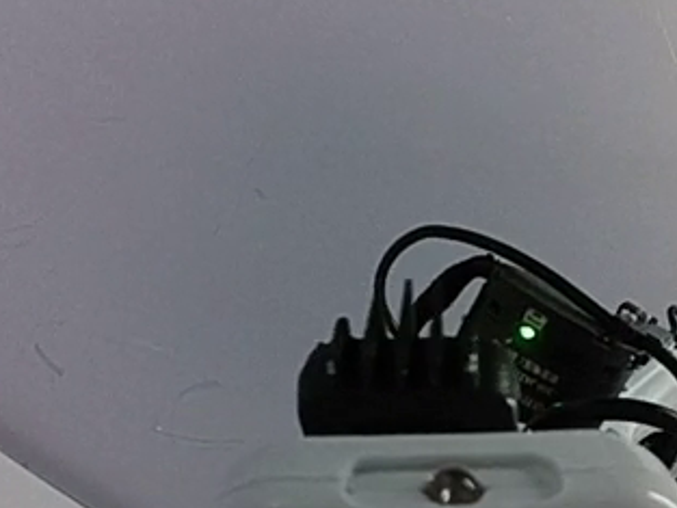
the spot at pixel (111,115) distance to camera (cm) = 74.4
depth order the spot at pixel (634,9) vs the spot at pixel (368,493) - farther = spot at pixel (634,9)
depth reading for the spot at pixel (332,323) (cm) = 75.0
